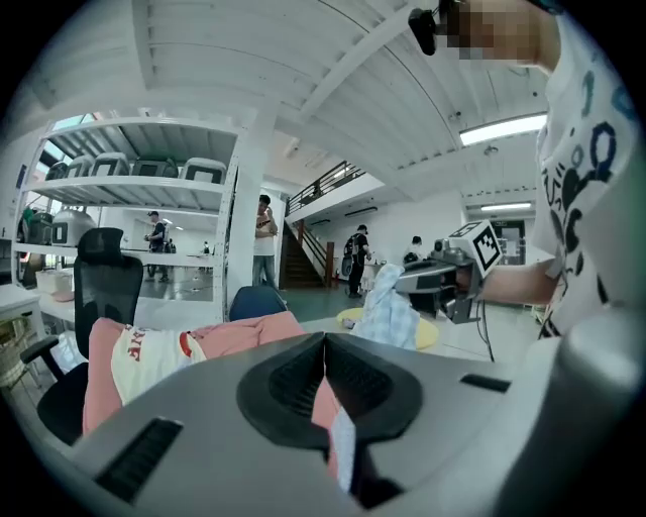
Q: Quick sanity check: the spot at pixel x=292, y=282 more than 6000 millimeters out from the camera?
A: no
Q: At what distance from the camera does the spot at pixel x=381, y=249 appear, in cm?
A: 423.6 centimeters from the camera.
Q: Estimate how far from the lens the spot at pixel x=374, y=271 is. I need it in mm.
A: Its depth is about 4019 millimeters.
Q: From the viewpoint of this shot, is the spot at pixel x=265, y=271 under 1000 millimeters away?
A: no
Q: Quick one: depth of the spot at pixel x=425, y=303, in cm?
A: 23.7 centimeters from the camera.
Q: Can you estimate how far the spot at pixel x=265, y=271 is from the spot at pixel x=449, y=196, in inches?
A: It's about 161.8 inches.
